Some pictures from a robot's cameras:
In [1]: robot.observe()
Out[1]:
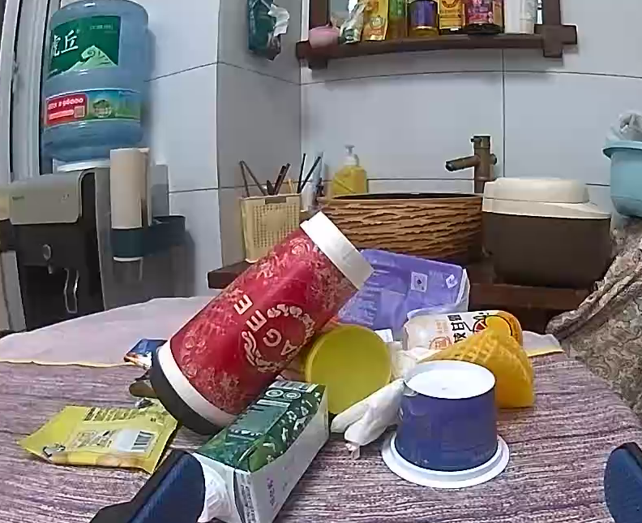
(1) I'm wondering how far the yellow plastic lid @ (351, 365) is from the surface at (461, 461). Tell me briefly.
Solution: Around 0.111 m.
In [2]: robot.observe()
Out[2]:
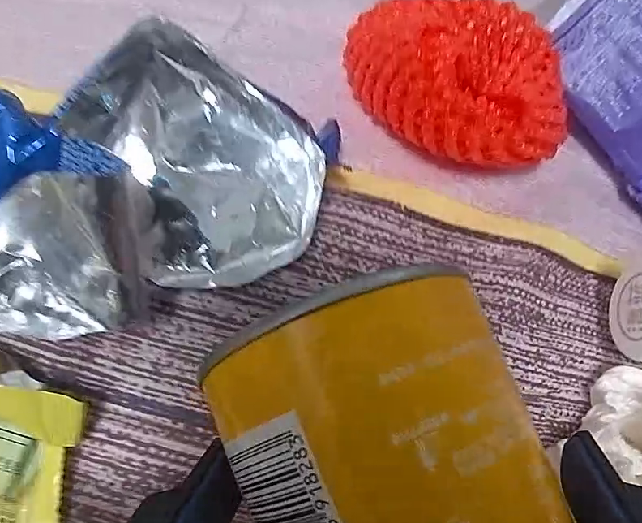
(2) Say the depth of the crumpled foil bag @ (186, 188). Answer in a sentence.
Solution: It's 0.121 m away.
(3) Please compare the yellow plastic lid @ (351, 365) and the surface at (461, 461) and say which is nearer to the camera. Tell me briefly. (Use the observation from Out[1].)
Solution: Should be the surface at (461, 461).
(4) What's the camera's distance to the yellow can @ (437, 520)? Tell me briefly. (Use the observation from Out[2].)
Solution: 0.070 m from the camera.
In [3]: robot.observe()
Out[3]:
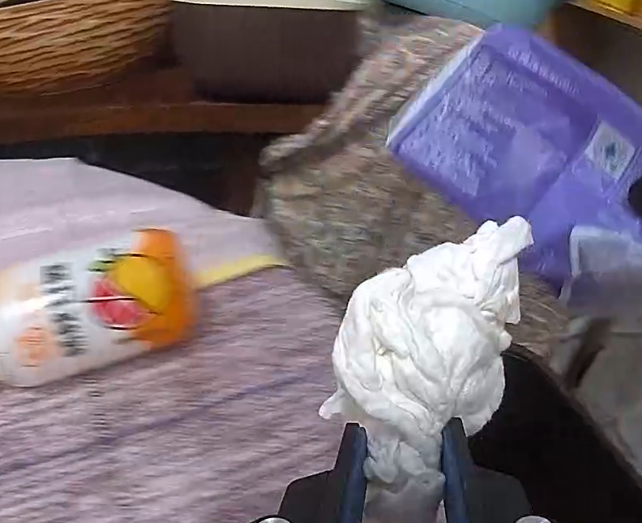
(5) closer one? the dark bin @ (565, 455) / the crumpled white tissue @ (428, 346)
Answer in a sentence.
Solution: The crumpled white tissue is closest.
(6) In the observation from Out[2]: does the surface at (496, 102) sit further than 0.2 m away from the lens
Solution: no
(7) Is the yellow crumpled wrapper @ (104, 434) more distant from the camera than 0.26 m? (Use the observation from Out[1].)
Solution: yes
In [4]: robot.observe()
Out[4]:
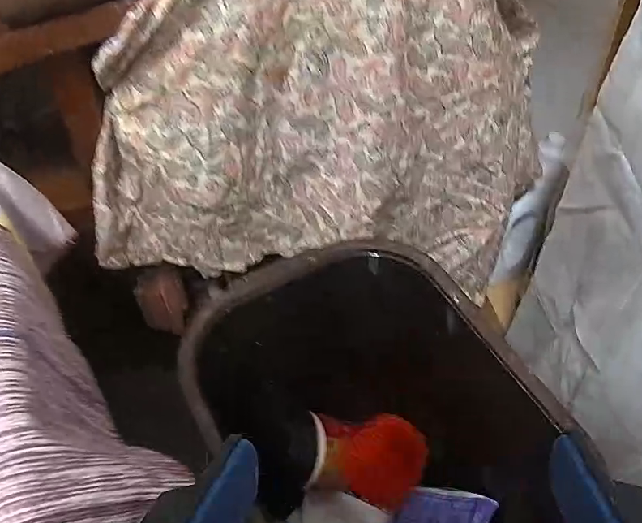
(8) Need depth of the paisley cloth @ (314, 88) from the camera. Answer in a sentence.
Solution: I'd estimate 0.543 m.
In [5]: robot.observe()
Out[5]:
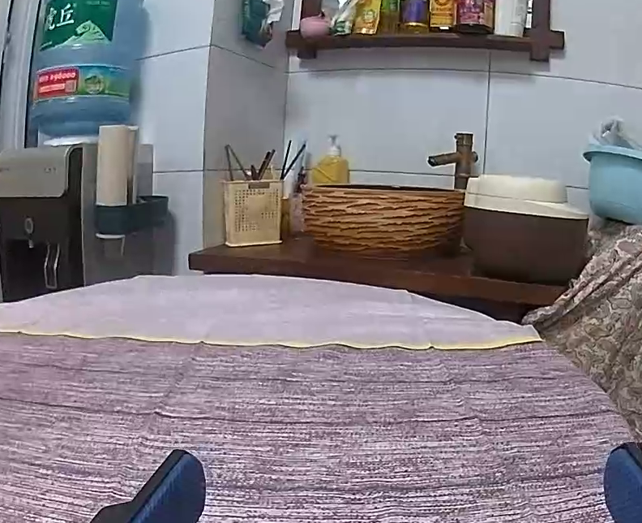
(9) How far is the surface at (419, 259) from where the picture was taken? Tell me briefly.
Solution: Close to 0.993 m.
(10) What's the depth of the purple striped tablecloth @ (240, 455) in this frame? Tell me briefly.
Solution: 0.313 m, roughly.
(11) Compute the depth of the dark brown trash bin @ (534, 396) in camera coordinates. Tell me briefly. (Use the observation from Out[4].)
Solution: 0.292 m from the camera.
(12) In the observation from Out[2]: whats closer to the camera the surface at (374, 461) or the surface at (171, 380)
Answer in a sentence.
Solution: It looks like the surface at (374, 461) is nearer.
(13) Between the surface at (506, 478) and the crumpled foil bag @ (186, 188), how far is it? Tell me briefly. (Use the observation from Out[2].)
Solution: Somewhere around 0.097 m.
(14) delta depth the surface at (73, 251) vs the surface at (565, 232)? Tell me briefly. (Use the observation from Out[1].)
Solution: 0.241 m farther.
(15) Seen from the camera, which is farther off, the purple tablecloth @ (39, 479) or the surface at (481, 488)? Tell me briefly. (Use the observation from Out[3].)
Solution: The purple tablecloth @ (39, 479), by depth.
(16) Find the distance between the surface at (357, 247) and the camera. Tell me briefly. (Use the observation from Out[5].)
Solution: 0.996 m from the camera.
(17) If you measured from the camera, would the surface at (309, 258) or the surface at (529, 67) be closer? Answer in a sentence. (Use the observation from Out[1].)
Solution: The closer one is the surface at (309, 258).
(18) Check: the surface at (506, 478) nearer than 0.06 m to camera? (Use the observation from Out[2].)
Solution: no
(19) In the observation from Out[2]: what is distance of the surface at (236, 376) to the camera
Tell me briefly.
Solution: Roughly 0.087 m.
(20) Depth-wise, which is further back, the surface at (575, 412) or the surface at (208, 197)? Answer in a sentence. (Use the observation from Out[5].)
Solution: It's the surface at (208, 197).
